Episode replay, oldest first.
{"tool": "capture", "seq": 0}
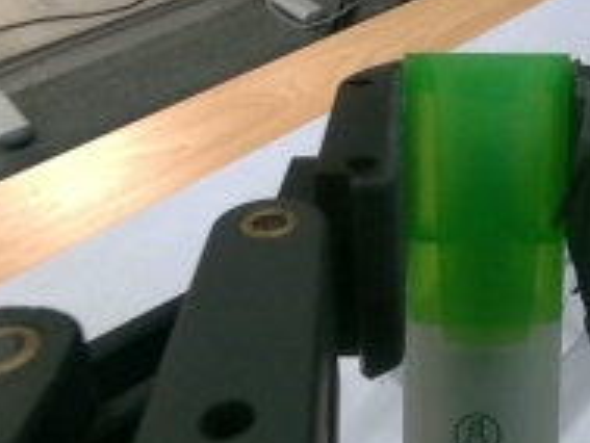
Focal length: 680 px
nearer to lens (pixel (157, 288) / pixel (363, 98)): pixel (363, 98)
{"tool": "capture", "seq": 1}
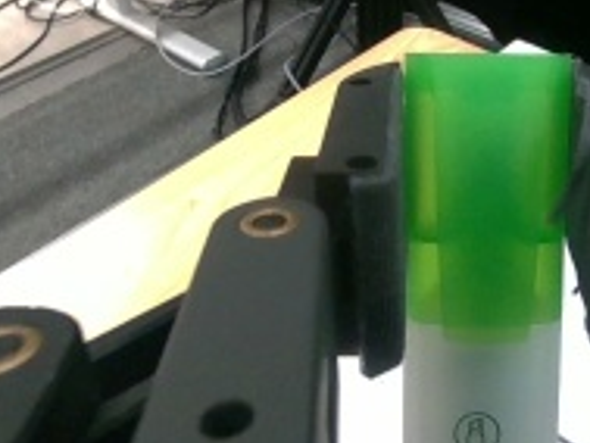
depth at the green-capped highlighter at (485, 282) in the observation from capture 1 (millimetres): 104
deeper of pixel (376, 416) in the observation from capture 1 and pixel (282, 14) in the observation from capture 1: pixel (282, 14) in the observation from capture 1
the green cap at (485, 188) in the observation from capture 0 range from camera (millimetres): 100
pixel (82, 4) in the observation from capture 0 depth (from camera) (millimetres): 1915
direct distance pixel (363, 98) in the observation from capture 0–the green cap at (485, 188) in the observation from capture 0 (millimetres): 23
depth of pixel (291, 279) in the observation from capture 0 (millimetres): 71
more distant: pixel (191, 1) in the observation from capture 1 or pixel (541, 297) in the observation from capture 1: pixel (191, 1) in the observation from capture 1
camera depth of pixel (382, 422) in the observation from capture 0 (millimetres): 302
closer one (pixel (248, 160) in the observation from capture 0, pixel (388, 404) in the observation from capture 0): pixel (388, 404) in the observation from capture 0
